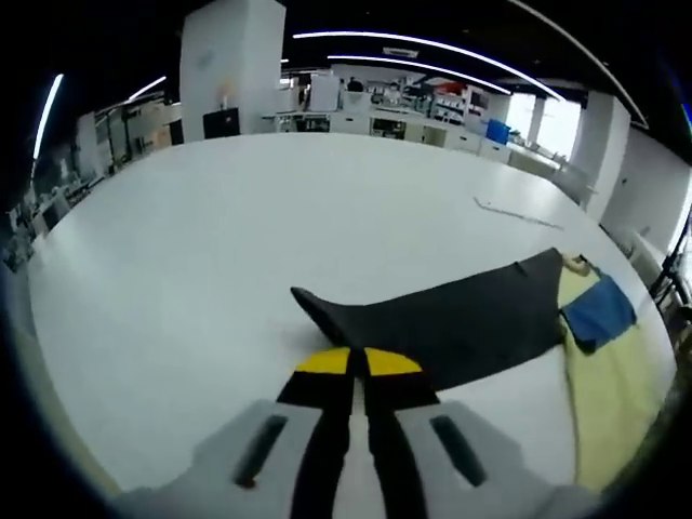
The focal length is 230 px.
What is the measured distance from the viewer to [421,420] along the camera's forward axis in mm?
53

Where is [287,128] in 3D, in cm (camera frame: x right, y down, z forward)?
(-81.6, -152.5, 235.5)

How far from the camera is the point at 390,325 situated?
0.667 feet

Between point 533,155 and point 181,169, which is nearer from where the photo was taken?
point 181,169

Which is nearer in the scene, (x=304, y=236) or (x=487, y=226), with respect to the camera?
(x=304, y=236)

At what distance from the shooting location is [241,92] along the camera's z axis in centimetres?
163.4

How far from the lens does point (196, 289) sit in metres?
0.21

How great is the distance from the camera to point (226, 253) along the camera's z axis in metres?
0.26

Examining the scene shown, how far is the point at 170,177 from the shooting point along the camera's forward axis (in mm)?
509

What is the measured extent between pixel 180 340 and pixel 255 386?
95mm

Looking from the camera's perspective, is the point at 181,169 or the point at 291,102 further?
the point at 291,102

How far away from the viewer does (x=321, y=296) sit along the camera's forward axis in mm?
225

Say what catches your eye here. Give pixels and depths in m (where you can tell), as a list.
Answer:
- dark sleeve [454, 324]: 0.203 m
- yellow garment [611, 395]
- white table [216, 238]: 0.288 m

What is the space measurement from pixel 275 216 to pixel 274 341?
21.4 cm

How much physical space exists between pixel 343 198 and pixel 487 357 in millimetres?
333

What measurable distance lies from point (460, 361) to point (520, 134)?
6.68 metres

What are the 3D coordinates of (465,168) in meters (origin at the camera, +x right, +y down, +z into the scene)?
(0.375, -0.296, 0.673)

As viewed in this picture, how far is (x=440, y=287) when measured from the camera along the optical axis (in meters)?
0.25
